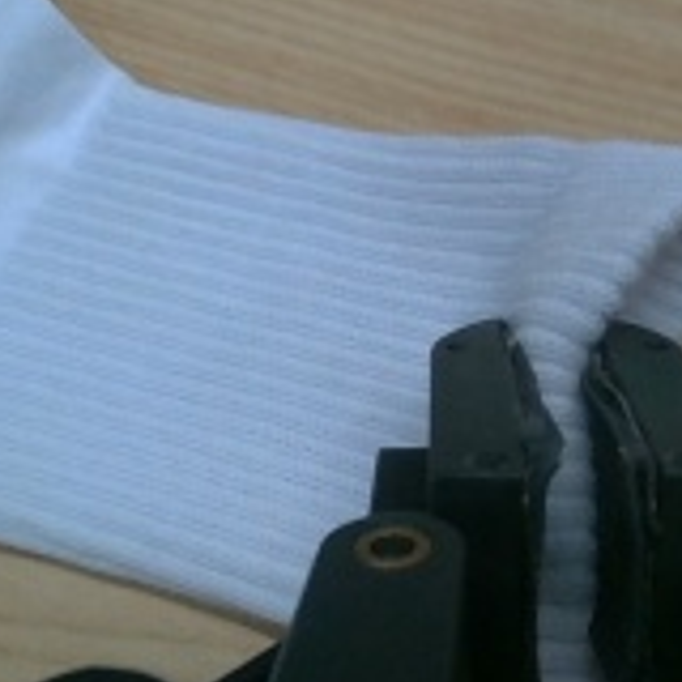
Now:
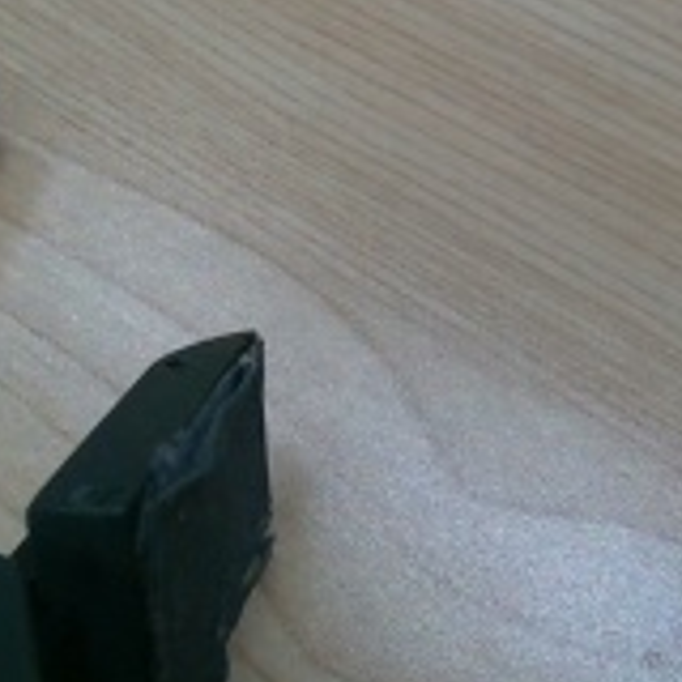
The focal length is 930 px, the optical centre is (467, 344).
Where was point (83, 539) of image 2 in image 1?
on the gripper
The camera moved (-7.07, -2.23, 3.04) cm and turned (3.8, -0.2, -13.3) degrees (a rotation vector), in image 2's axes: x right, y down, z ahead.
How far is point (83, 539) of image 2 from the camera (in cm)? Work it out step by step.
In image 1: it moves with the camera, so can't triangulate
Depth by eye ≈ 6.3 cm
